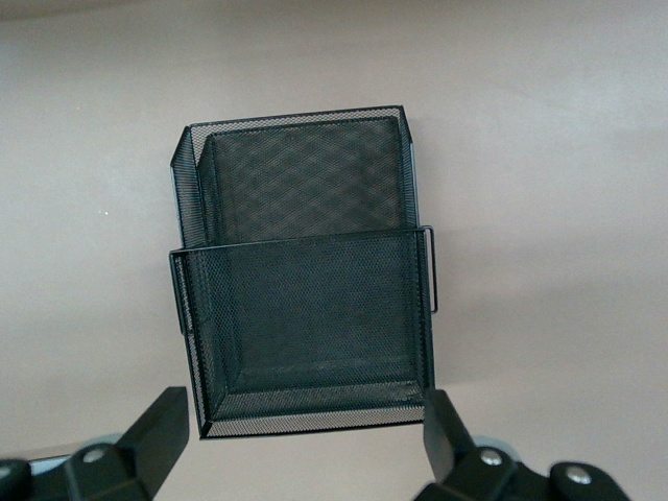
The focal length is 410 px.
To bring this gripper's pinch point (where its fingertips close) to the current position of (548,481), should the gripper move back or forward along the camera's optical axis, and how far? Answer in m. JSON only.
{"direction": "back", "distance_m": 0.063}

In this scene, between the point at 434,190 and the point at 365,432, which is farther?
the point at 365,432

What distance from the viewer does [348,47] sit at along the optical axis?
0.506 metres

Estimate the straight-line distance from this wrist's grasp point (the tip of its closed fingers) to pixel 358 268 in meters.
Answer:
0.360

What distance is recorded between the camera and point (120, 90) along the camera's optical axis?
1.695ft

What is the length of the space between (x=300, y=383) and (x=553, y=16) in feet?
1.850

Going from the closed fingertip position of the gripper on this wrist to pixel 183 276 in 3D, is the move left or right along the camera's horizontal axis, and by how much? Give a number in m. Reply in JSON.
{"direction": "left", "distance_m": 0.145}

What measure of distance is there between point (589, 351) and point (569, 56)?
39.0 centimetres

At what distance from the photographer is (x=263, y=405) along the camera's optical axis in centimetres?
46.0

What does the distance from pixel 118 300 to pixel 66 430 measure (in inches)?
8.48

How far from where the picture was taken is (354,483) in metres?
0.585

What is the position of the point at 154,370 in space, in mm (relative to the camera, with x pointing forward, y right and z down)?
(567, -257, 167)

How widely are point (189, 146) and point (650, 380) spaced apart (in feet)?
2.230

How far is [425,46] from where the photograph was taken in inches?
19.87

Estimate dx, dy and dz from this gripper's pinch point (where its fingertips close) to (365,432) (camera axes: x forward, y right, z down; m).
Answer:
(0.410, 0.052, 0.198)

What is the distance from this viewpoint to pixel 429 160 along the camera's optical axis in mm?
523

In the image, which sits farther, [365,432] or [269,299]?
[365,432]

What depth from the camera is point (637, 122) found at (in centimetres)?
51.3

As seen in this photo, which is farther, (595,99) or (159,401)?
(595,99)

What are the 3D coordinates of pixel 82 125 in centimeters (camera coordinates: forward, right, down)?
(52.3, -33.2, -16.5)

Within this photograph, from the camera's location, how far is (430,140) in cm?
52.0

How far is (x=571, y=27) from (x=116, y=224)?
2.098 ft

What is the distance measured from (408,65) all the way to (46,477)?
527 millimetres

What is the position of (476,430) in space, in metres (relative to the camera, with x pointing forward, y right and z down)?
(0.571, 0.199, 0.254)

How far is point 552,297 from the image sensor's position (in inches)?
21.42
